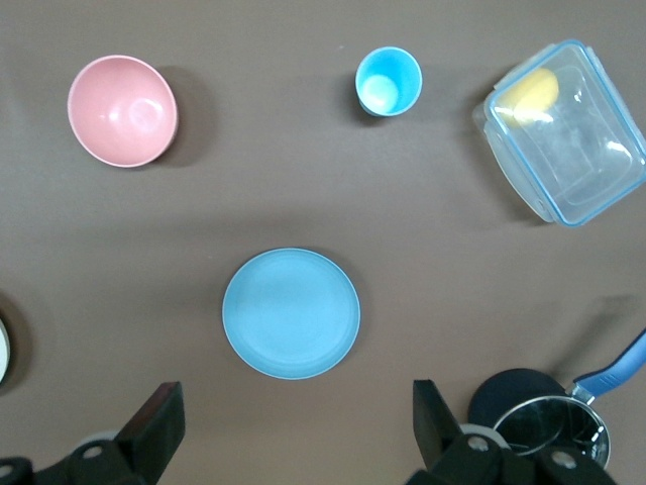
Relative to the camera, the surface at [576, 333] sits at a depth of 591 mm.
Relative to the camera, the surface at [613, 319] sits at a depth of 586 mm.
Relative to the camera, the surface at [477, 260] sits at a depth of 572 mm.
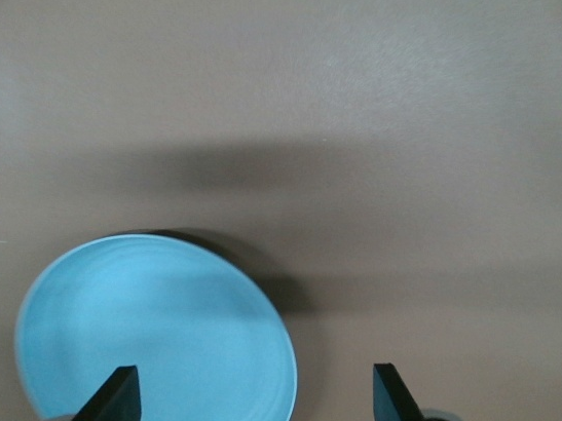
Relative to the camera, the surface at [269, 140] sits at a depth of 256 mm.
Relative to the camera, the surface at [534, 293] sits at a depth of 259 mm.
Relative to the camera, the surface at [515, 284] sits at a depth of 259 mm.
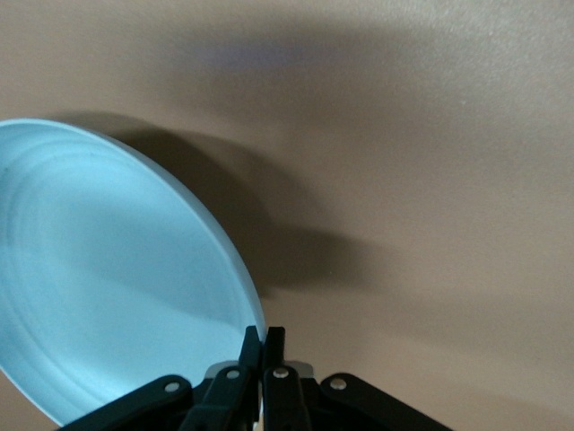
Relative to the camera, the surface at [465, 303] sits at a depth of 181 mm.
Relative to the camera, the surface at [341, 155] sits at a depth of 161 mm.
Relative to the camera, the surface at [142, 342] sits at a depth of 212 mm.
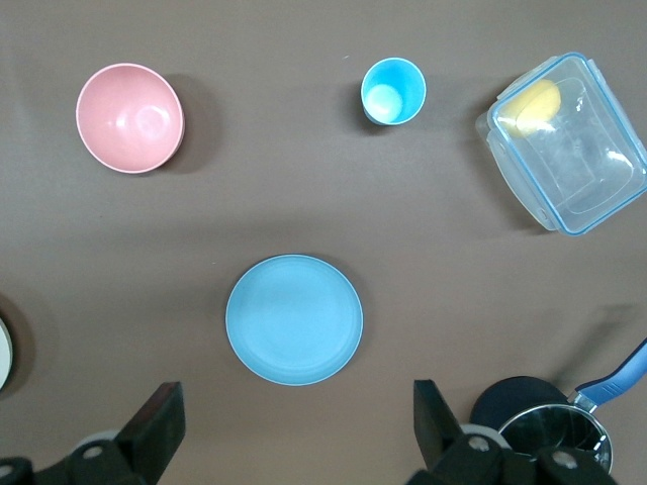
Relative to the camera, the surface at [194, 335] sits at a depth of 596 mm.
Relative to the camera, the surface at [597, 18] sits at a depth of 515 mm.
Relative to the camera, the surface at [97, 383] sits at a depth of 608 mm.
